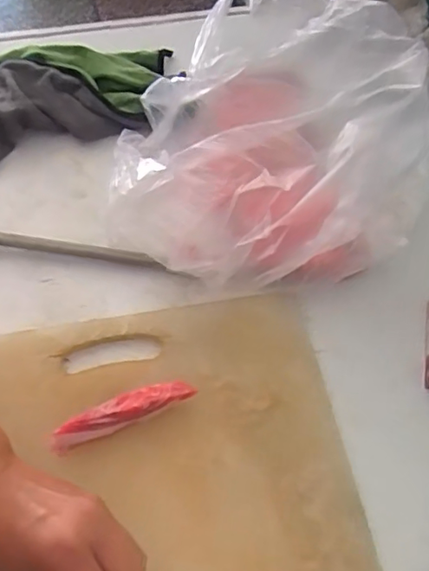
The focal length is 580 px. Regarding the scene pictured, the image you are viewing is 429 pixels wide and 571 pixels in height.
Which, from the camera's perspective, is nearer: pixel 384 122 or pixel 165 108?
pixel 384 122

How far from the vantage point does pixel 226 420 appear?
487 mm

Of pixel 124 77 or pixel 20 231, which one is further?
pixel 124 77

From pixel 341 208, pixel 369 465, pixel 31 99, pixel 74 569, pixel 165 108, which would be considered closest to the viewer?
pixel 74 569

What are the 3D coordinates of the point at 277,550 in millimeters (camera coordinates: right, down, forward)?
(47, 197, 447)

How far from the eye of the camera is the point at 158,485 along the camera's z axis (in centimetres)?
46.2

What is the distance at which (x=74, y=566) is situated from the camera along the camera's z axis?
0.353m

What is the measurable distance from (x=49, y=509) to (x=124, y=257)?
0.247m

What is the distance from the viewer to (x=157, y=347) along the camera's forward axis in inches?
20.39

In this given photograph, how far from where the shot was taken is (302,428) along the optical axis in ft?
1.602

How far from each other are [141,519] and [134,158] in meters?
0.308

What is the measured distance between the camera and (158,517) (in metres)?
0.452

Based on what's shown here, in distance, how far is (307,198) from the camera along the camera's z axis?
18.00 inches

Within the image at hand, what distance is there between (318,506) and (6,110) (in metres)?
0.479

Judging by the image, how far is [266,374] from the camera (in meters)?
0.506

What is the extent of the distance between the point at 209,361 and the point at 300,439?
9.9cm

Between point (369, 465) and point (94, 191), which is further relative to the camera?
point (94, 191)

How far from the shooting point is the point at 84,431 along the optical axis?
0.459 meters

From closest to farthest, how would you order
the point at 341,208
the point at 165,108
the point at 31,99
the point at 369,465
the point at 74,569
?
1. the point at 74,569
2. the point at 341,208
3. the point at 369,465
4. the point at 165,108
5. the point at 31,99

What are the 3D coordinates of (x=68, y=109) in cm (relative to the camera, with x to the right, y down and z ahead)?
(-15.9, -19.2, 62.1)

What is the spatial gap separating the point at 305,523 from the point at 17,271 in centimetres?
33.3

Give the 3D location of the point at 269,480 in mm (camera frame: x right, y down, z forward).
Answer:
(43, 153, 469)

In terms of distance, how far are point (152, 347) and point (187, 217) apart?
11.8 cm
